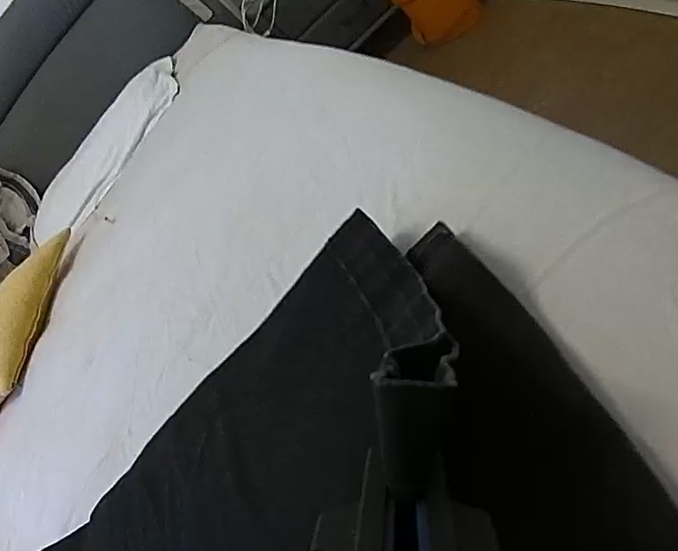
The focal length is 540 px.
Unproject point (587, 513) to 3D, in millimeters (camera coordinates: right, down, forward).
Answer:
(69, 67, 128)

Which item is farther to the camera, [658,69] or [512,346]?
[658,69]

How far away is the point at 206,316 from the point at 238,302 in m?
0.04

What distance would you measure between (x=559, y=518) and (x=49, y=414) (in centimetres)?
65.2

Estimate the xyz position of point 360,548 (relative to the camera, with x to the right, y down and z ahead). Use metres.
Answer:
(0.003, 0.046, 0.082)

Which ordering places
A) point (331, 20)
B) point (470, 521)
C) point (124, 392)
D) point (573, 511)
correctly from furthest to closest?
point (331, 20) > point (124, 392) > point (573, 511) > point (470, 521)

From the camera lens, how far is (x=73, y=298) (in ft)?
2.75

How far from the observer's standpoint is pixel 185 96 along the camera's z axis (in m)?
1.11

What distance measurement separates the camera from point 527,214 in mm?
213

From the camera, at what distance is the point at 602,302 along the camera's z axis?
167 mm

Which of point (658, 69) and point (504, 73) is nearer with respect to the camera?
point (658, 69)

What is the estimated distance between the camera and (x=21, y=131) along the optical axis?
1619mm

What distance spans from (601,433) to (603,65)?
114.6 centimetres

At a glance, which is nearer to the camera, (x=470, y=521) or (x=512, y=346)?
(x=470, y=521)

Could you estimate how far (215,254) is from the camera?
0.42m

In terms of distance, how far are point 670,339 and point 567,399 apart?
0.04m

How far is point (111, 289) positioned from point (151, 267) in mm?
138

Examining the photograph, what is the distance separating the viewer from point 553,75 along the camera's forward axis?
3.714 feet

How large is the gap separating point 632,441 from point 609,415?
11mm

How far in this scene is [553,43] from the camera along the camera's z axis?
1.20 metres

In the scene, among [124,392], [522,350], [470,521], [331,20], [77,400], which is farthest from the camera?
[331,20]

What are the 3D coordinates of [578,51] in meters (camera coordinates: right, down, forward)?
(0.558, -0.552, 1.113)

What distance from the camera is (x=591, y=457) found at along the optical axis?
13.6 cm
